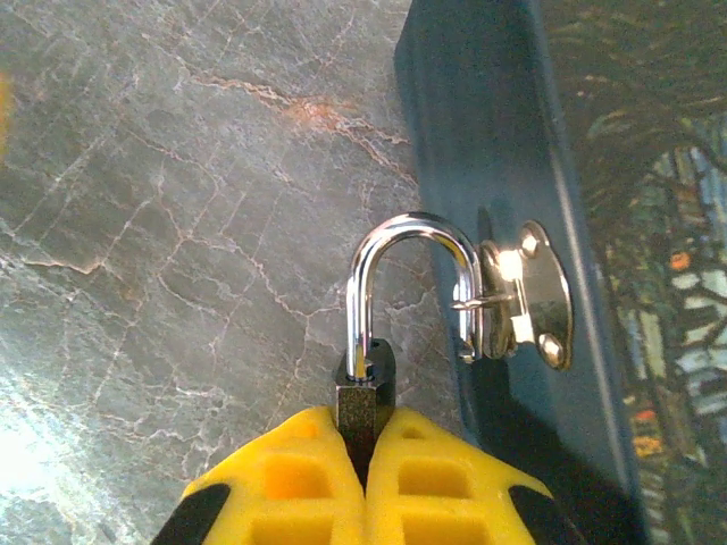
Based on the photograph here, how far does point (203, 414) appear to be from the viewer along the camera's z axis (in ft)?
0.388

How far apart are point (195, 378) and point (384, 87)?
10.0cm

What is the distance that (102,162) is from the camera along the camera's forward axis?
0.121 metres

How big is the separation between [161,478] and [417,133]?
116mm

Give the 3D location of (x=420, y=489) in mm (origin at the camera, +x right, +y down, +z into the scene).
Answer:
(9, 36, 72)

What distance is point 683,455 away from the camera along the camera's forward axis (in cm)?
5.6

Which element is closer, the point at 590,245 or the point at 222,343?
the point at 590,245

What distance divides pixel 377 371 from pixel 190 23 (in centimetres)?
11.4

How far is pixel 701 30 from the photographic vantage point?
6.1 cm

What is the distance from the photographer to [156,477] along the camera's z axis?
11.5 cm

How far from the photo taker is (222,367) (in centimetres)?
12.0

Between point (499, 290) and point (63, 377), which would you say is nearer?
point (499, 290)

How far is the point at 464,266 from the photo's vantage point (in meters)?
0.080

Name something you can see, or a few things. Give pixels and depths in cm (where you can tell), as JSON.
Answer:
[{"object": "rectangular blue starry-patterned tin", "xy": [477, 136]}, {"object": "thin silvery shackle", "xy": [359, 320], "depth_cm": 8.0}, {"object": "shiny metal hasp plate", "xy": [527, 294], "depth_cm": 7.1}]

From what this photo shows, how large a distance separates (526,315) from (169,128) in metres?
0.107

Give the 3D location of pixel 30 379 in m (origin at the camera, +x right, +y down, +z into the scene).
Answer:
(-0.087, 0.029, 0.113)

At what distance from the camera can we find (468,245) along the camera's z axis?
0.080 metres

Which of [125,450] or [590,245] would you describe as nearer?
[590,245]
